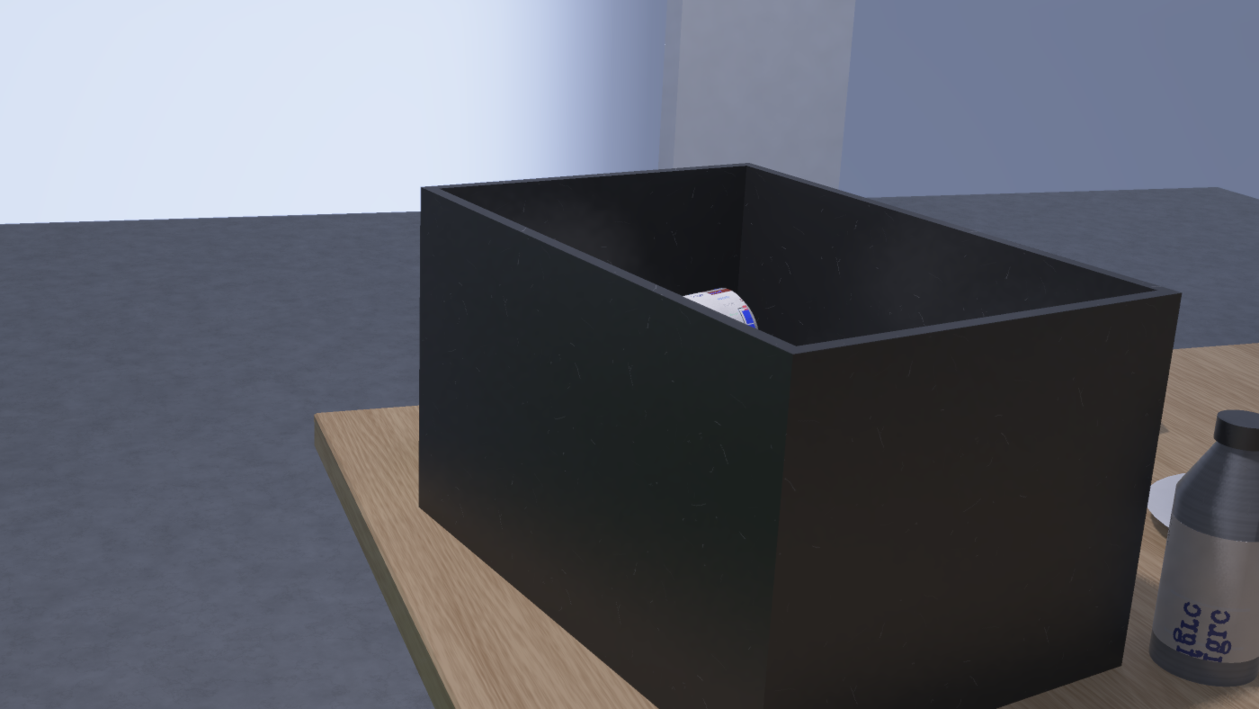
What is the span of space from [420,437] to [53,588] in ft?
6.215

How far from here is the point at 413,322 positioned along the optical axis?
4.300 meters

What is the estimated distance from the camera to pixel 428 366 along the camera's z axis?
3.261 ft

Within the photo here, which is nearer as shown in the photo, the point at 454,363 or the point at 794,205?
the point at 454,363

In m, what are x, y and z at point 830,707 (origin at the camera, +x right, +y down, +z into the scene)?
(0.098, 0.172, 0.746)

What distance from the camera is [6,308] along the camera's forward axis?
4.246 m

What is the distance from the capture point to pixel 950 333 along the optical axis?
718 mm

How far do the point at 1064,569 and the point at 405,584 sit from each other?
0.384 meters

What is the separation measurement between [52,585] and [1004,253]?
221.7 cm

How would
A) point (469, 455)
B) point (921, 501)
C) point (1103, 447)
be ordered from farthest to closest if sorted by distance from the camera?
point (469, 455), point (1103, 447), point (921, 501)

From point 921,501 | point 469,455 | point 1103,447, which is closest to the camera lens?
point 921,501

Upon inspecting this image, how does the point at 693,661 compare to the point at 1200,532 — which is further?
the point at 1200,532

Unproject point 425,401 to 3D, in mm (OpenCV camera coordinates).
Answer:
(-134, 31, 1005)

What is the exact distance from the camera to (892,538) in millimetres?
736

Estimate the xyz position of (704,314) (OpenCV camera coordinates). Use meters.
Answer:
(0.035, -0.019, 0.721)

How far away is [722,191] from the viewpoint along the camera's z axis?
1090 mm

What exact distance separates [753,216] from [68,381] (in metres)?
2.980

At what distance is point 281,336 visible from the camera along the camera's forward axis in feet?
13.498

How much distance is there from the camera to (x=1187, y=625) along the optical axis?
2.792 ft

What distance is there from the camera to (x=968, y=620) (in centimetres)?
78.4

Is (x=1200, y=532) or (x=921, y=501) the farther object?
(x=1200, y=532)

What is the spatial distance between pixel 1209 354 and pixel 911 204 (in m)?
4.812

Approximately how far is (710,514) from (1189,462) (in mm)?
601
